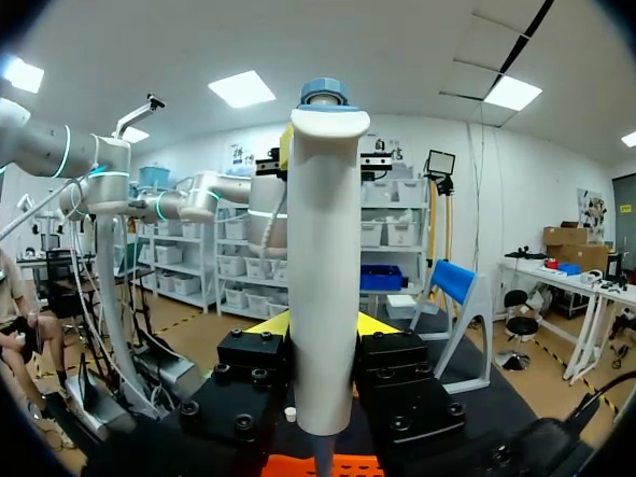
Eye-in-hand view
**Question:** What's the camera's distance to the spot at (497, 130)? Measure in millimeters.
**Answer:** About 2211 millimeters

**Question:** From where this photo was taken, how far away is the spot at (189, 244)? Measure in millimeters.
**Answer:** About 3214 millimeters

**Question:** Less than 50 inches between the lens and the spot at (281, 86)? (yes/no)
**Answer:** No

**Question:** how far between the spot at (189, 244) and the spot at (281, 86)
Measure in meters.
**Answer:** About 2.665 meters

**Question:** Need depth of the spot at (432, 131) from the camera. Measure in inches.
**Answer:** About 96.2 inches

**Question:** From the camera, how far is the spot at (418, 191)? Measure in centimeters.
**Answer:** About 201.7 centimeters

